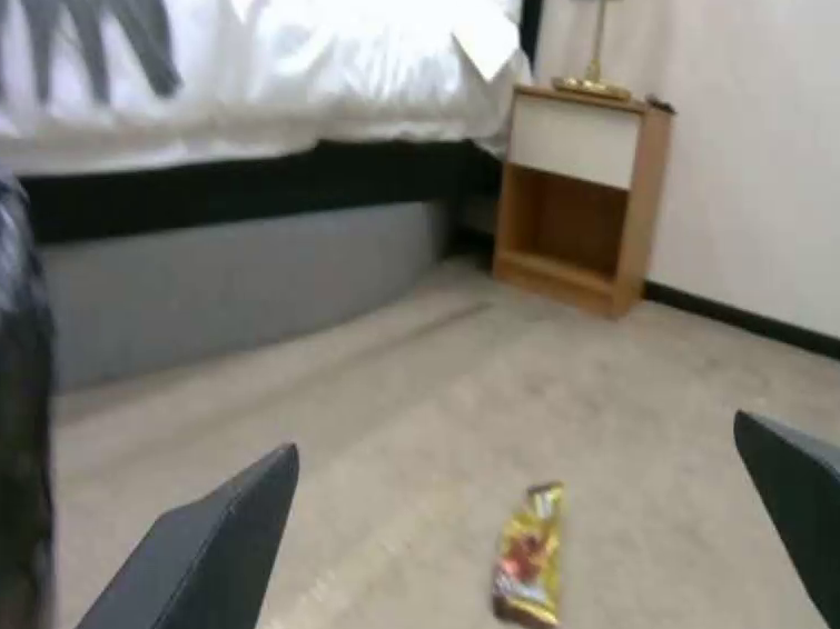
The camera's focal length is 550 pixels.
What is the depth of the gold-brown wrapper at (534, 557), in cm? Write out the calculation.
True span ≈ 7.4 cm
Edge pixels: (497, 556), (558, 558)
Apparent span = √((558 − 497)² + (558 − 556)²) = 61 px
Depth = focal length × true span / apparent span = 550 × 7.4 / 61 = 66.7 cm
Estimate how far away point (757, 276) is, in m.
1.613
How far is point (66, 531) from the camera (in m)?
0.599
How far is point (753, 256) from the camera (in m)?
1.609
